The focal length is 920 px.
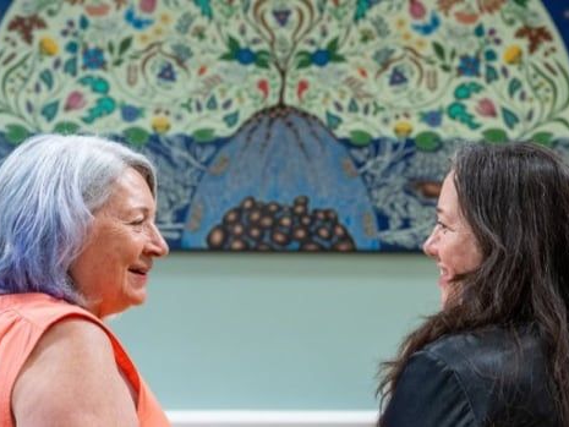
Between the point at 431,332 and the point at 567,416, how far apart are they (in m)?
0.19

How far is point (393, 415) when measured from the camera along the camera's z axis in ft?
3.72

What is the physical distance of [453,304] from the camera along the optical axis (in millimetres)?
1195

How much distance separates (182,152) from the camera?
7.74 feet

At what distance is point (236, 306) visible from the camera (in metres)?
2.38

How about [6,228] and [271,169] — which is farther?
[271,169]

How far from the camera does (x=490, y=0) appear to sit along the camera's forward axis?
7.87 ft

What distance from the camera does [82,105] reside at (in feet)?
7.78

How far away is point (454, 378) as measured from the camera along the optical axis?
1080mm

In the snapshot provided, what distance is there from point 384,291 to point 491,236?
4.00ft

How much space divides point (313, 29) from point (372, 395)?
96 centimetres

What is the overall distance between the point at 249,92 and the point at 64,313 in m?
1.33

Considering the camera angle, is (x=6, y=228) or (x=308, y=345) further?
(x=308, y=345)

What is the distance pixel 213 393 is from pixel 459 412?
1.37 metres

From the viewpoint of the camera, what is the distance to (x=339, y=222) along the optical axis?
7.71 feet

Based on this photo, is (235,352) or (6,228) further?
(235,352)

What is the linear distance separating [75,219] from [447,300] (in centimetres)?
50

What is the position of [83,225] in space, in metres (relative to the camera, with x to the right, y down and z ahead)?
(-0.27, 0.02, 1.23)

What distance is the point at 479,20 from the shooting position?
240 centimetres

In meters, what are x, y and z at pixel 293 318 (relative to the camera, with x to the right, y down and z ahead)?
(0.02, 0.27, 2.38)

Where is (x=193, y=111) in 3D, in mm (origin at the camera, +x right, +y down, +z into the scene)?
(-232, -260, 2371)
